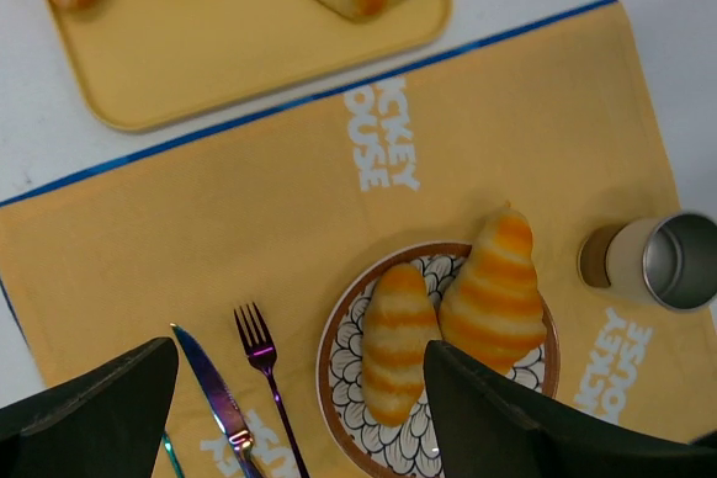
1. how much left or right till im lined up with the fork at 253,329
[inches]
That's 1.9in left.
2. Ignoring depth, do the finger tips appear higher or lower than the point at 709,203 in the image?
In the image, the finger tips appear lower than the point at 709,203.
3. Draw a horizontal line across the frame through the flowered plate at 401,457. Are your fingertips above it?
Yes.
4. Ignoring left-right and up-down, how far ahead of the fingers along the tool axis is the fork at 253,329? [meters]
0.144m.
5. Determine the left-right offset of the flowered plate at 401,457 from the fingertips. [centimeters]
Roughly 7.4cm right.
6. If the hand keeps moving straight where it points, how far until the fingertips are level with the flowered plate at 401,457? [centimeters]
Approx. 6.7cm.
